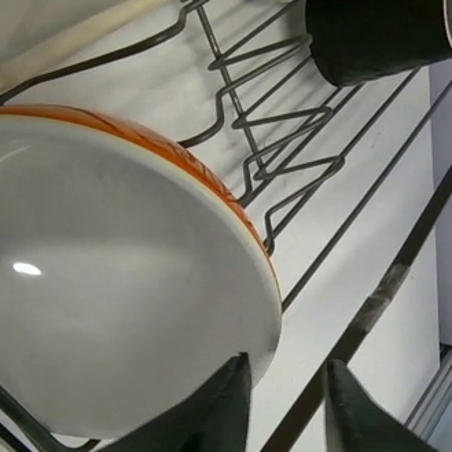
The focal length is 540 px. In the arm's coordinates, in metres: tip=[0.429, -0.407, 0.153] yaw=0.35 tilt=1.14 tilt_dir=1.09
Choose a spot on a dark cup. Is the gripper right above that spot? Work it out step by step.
Dark cup: at (393, 22)
Where the gripper would land: (129, 331)
Error right in the image ≈ 0.170 m
Error up in the image ≈ 0.134 m
Image right, in the arm's axes = (cos(yaw), sin(yaw)) = (cos(0.35), sin(0.35)) = (0.939, 0.343)
Image up, in the arm's axes = (-sin(yaw), cos(yaw)) = (-0.343, 0.939)
Move = error right · image right + error up · image up = 0.170 · (0.939, 0.343) + 0.134 · (-0.343, 0.939) = (0.114, 0.184) m
Target = tip + move = (0.429, -0.407) + (0.114, 0.184) = (0.543, -0.223) m
Length of the move = √(0.114² + 0.184²) = 0.216 m
Lined up (within 0.02 m)? 0.216 ≥ 0.02, so no
